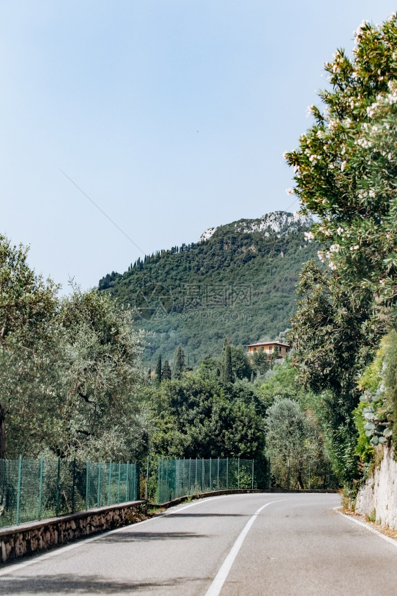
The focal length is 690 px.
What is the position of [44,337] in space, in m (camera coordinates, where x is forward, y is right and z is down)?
(19.91, -4.48, 1.16)

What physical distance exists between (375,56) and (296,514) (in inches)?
608

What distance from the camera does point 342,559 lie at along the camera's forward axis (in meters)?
10.4

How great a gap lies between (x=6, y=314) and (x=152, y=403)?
160 ft

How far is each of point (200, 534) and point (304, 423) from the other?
58.5m

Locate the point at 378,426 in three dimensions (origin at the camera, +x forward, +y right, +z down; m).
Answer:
(18.51, 4.86, 3.47)

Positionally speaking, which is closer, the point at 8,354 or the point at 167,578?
the point at 167,578

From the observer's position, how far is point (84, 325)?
28.1m

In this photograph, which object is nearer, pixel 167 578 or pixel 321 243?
pixel 167 578

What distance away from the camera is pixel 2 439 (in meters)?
20.0

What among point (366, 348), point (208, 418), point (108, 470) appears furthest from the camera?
point (208, 418)

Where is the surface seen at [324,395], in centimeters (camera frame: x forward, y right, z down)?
(3232, 593, 458)

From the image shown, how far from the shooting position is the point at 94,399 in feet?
90.0

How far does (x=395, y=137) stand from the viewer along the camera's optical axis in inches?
494

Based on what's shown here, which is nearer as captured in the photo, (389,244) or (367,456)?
(389,244)

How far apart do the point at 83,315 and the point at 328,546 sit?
59.0ft

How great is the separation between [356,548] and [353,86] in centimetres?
977

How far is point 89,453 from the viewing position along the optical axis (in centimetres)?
2644

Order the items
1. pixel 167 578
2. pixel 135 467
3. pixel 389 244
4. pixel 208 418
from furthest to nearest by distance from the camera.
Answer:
pixel 208 418 → pixel 135 467 → pixel 389 244 → pixel 167 578

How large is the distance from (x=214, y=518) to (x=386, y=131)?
1368cm

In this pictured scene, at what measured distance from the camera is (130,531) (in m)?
16.4

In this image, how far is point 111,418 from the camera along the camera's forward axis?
27520 mm

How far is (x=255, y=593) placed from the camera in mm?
7259
